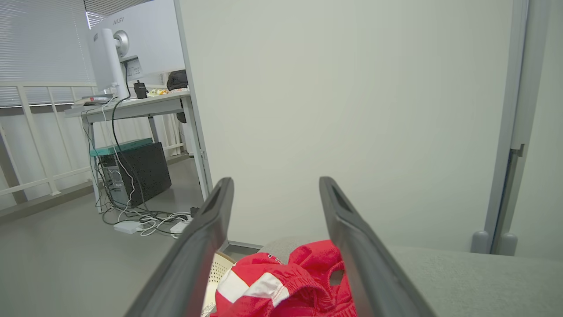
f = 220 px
How far back is the surface at column 176, row 161 relative to the desk at column 132, row 106, as seen by the camera in cm?

My estimate is 219.7 centimeters.

Compare the depth of the white monitor at column 132, row 39 and the surface at column 465, row 257. Which is farther?

The more distant is the white monitor at column 132, row 39.

Can you tell if the surface at column 124, row 107 is closer to the camera than the surface at column 371, row 213?

no

